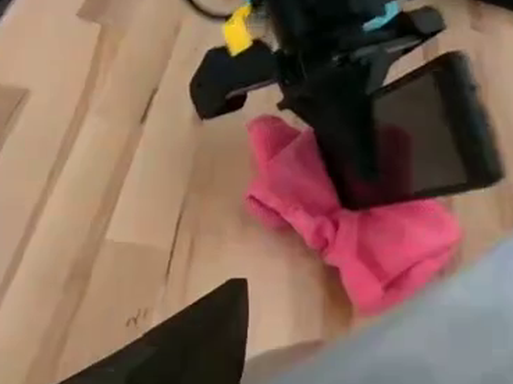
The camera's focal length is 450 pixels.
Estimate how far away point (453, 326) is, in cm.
6.2
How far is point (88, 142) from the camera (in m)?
0.343
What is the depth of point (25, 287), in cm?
28.4
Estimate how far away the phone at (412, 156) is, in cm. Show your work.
Actual span: about 7.1 cm
Opposite edges: (387, 85), (426, 196)
Span in the image = sqrt((426 - 387)^2 + (196 - 85)^2) = 118 px
Depth = focal length * actual span / span in the image = 450 * 7.1 / 118 = 27.1 cm
